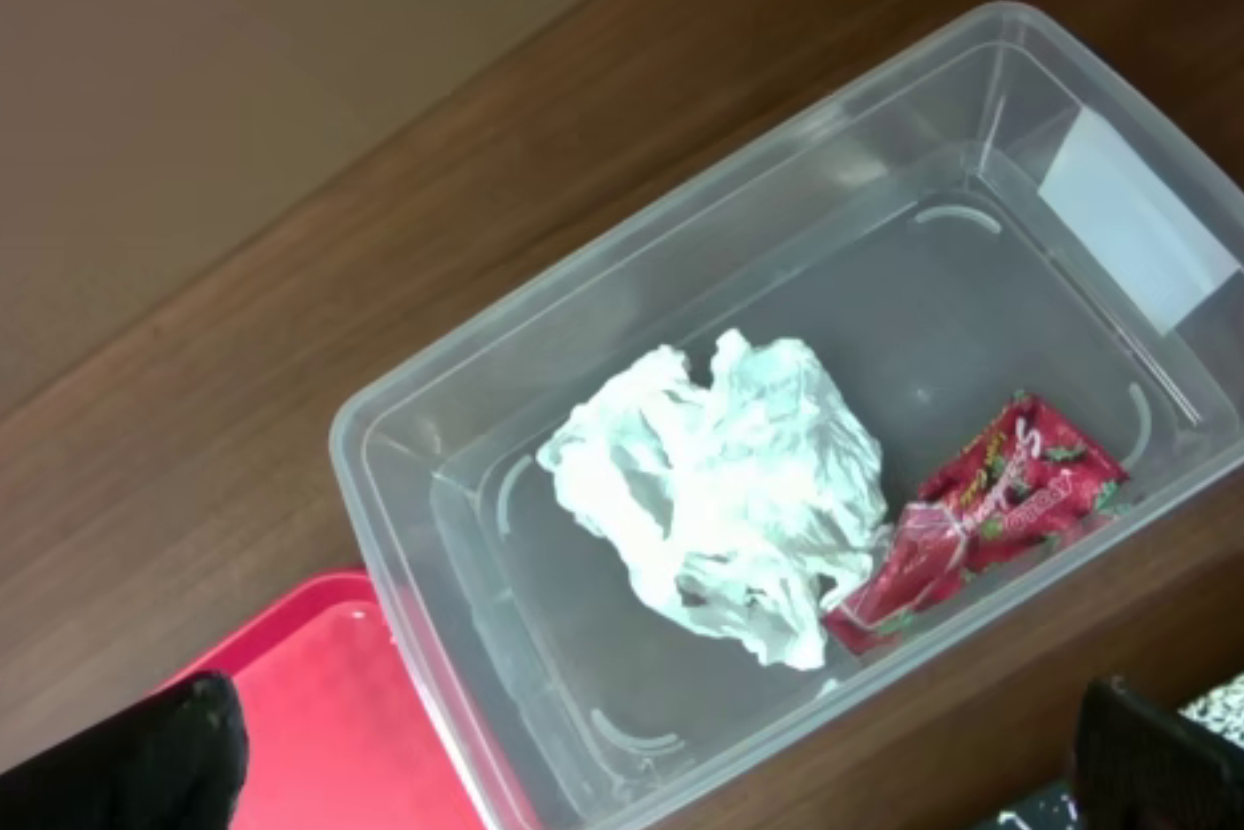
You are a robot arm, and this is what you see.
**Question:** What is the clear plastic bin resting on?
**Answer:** A brown wooden surface

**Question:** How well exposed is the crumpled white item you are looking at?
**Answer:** It is overexposed, with its brightest parts washed out to white.

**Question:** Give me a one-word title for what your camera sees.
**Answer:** Litter

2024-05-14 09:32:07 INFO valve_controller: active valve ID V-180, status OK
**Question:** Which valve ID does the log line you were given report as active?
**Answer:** The active valve ID is V-180.

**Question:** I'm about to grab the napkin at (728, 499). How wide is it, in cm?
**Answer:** 12.1 cm

